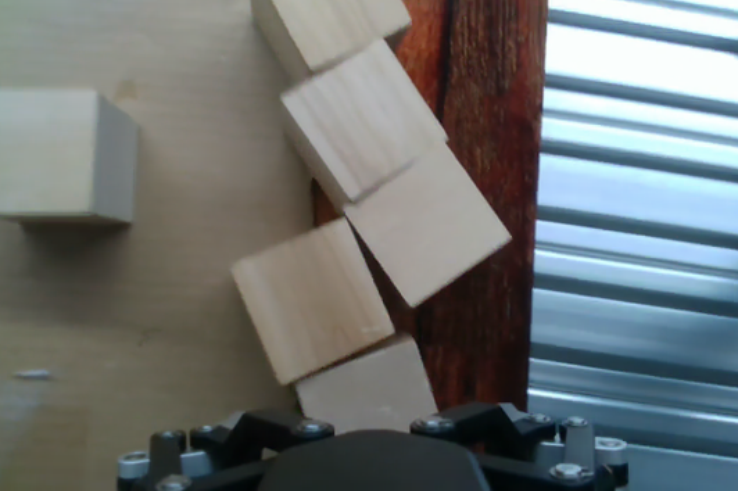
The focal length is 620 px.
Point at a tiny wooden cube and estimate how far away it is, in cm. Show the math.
Pixel: (47, 139)
Edges: (44, 220), (47, 91)
Size in the image = sqrt((47 - 44)^2 + (220 - 91)^2) = 129 px
Actual size: about 5.9 cm
Distance from the camera = focal length * actual size / size in the image = 620 * 5.9 / 129 = 28.4 cm
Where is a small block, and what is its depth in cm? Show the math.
Pixel: (426, 222)
Edges: (377, 259), (478, 189)
Size in the image = sqrt((478 - 377)^2 + (259 - 189)^2) = 123 px
Actual size: about 5.9 cm
Distance from the camera = focal length * actual size / size in the image = 620 * 5.9 / 123 = 29.7 cm
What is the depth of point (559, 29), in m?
0.38
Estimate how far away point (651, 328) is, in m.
0.36
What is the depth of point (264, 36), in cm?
35.6
